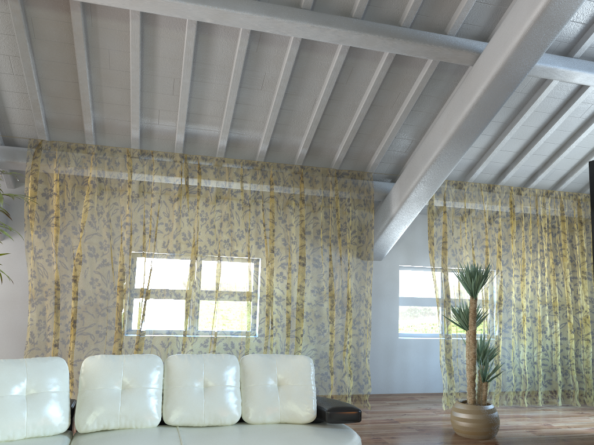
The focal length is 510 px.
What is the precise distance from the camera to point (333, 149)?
557 cm

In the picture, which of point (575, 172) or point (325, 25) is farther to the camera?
point (575, 172)

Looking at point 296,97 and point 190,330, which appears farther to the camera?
point 190,330

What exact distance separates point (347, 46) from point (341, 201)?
7.33m

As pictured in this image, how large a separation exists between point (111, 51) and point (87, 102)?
60 centimetres

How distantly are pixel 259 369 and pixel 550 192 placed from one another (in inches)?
449

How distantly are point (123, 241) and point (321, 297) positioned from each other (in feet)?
14.2

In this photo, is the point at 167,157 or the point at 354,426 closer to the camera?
the point at 354,426

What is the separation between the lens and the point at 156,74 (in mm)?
4521

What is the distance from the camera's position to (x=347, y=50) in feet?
14.5

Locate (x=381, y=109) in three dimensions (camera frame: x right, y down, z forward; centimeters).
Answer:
(84, -113, 512)

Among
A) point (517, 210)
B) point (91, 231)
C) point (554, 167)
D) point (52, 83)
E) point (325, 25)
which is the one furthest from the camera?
point (517, 210)

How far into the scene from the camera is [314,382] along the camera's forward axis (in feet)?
11.0

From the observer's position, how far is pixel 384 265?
6.59m

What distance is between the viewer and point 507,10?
427 cm

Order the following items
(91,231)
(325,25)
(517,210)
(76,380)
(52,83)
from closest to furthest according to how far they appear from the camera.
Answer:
(325,25), (52,83), (76,380), (91,231), (517,210)

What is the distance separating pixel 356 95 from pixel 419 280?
9.73 feet

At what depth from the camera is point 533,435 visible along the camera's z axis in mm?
4662

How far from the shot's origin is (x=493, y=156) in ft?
19.1

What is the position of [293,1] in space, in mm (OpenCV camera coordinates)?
(-25, -1740, 4044)

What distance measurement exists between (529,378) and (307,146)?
9.18 m

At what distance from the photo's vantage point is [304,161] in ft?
18.7

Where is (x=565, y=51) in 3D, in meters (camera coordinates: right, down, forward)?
(2.46, -1.57, 4.70)
